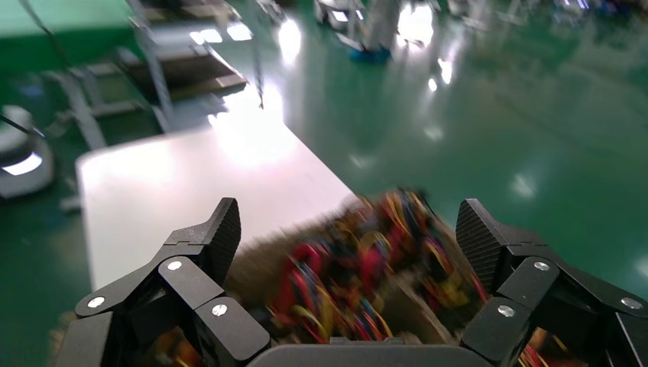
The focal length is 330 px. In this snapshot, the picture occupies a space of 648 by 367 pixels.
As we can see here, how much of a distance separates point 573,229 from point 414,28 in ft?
10.62

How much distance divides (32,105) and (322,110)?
2.07 m

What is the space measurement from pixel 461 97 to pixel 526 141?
2.201 feet

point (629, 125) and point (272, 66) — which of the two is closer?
point (629, 125)

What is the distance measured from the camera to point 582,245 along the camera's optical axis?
61.13 inches

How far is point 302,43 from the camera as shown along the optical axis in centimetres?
361.2

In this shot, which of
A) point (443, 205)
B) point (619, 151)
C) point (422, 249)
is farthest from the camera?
point (619, 151)

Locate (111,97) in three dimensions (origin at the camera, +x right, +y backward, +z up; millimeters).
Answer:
(-1628, -2514, 682)

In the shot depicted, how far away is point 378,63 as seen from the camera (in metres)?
3.20

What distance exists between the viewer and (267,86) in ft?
9.16

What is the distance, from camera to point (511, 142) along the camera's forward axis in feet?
7.24

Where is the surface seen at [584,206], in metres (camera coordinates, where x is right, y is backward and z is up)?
(1.370, -1.751, -0.101)

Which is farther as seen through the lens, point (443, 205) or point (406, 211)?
point (443, 205)

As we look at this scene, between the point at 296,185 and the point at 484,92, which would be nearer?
the point at 296,185

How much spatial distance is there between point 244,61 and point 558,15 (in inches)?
175.33

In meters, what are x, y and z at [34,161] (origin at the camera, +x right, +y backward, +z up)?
(-1.493, -1.687, 0.130)

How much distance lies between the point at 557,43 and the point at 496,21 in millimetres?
914

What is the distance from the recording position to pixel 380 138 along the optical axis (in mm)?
2214

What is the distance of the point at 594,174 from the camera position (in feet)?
6.41

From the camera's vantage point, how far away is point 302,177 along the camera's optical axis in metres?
0.85

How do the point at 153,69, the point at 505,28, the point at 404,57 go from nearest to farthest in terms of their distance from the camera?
1. the point at 153,69
2. the point at 404,57
3. the point at 505,28

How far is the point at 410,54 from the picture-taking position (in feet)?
11.14

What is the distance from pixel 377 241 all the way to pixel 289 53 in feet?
11.20
